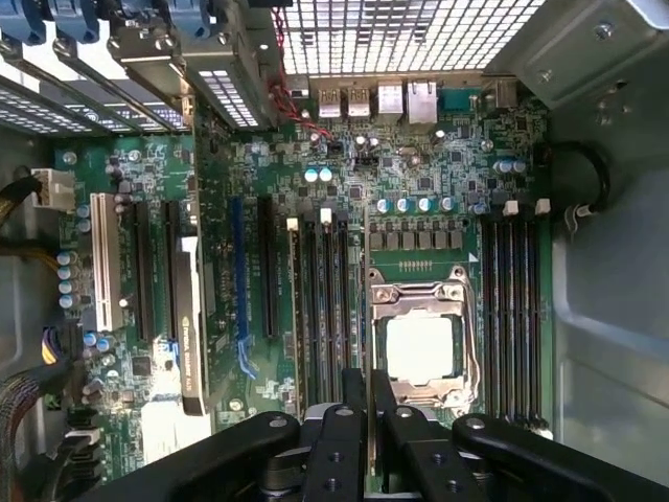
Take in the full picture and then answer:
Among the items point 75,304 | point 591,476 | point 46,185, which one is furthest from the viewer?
point 75,304

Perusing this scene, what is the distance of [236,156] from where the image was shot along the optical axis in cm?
26.7

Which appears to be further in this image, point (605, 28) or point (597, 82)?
point (597, 82)

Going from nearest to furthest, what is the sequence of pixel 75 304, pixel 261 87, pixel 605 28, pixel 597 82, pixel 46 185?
pixel 605 28 < pixel 597 82 < pixel 261 87 < pixel 46 185 < pixel 75 304

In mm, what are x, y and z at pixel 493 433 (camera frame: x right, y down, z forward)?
(38, 42, 96)

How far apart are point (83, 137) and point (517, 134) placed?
28.3 centimetres

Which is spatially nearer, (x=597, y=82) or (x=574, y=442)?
(x=597, y=82)

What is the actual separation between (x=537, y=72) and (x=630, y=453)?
0.20m

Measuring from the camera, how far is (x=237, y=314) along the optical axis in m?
0.26

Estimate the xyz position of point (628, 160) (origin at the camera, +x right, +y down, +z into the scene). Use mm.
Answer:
(145, -47, 199)

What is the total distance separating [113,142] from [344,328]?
19.2 cm

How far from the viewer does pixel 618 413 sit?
214 millimetres

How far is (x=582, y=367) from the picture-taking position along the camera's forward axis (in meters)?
0.24

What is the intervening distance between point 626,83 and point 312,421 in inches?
7.75

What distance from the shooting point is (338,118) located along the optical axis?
25.4 cm

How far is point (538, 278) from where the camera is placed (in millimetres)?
269

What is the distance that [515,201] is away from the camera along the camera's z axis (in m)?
0.25

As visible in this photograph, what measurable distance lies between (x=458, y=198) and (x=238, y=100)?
0.15m

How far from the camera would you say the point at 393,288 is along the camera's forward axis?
0.27 m

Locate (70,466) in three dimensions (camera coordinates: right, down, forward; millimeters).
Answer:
(-162, 130, 250)

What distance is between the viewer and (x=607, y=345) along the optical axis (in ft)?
0.73

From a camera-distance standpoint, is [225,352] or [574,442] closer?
[225,352]

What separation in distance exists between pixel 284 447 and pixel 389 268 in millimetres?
183
